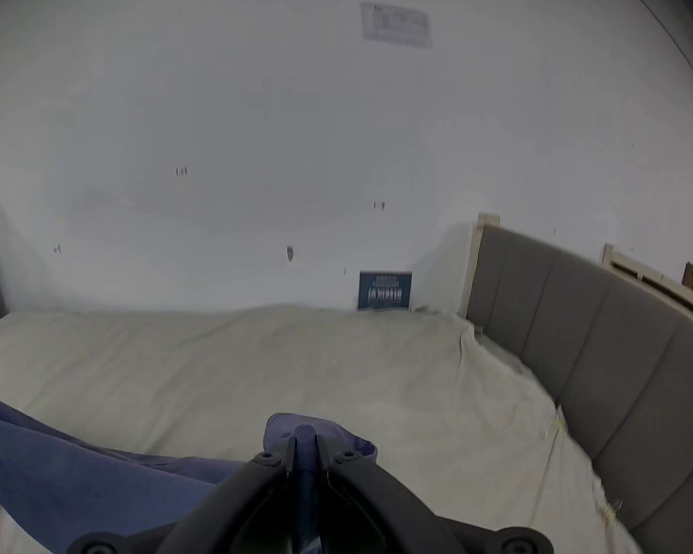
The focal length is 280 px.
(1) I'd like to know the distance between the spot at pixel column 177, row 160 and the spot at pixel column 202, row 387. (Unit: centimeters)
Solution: 68.9 centimeters
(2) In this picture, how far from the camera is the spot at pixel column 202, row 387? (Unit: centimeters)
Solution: 47.3 centimeters
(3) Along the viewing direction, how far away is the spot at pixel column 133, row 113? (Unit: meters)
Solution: 0.654 meters
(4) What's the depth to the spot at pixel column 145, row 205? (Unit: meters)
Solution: 0.753 meters
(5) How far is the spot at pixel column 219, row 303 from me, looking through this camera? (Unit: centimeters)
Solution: 88.2 centimeters
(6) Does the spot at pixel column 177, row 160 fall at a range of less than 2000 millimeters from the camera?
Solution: Yes
